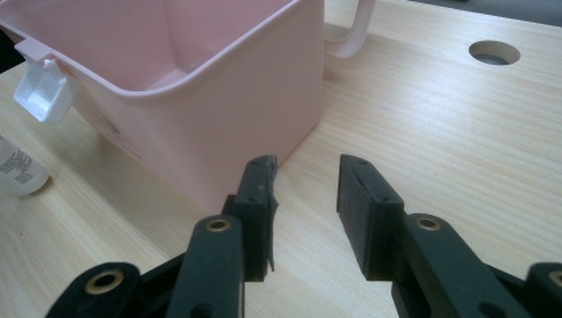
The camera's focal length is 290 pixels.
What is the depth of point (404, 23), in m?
0.38
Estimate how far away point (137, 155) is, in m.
0.24
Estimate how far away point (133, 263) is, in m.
0.21
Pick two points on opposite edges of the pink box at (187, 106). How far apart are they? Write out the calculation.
Physical span ≈ 21.1 cm
Opposite edges: (24, 106), (321, 106)
Apparent span = 321 - 24 = 297 px
